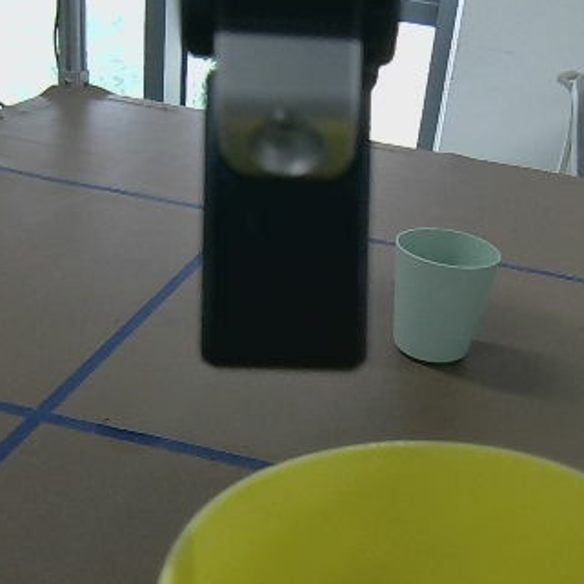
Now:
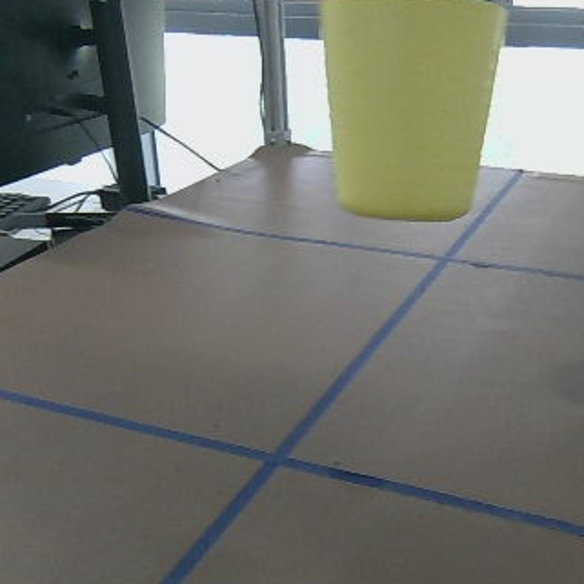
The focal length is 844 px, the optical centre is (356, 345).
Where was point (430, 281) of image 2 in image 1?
hidden
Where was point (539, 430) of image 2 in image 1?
[321, 388]
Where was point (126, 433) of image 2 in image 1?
out of view
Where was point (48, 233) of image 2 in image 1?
out of view
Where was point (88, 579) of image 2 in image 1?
out of view
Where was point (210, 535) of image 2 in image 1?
out of view
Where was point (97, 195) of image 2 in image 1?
out of view
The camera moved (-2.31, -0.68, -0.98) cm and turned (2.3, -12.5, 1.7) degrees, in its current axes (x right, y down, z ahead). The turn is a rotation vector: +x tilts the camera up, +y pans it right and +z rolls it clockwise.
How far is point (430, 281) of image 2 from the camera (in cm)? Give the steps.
Match in image 1: hidden, so can't triangulate
Depth by eye ≈ 83.1 cm
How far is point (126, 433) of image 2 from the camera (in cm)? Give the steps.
Match in image 1: out of view, so can't triangulate
Depth by eye ≈ 57.8 cm
